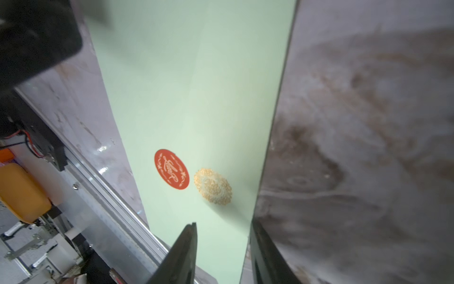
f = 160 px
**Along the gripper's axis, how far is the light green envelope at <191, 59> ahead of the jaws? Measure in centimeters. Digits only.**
1.2

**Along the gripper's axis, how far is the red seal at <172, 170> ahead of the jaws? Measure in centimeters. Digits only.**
2.8

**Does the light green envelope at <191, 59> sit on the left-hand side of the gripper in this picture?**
Yes

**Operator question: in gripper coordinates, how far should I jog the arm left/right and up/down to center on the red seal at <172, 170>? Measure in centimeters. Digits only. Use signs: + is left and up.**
+3.6, +2.2

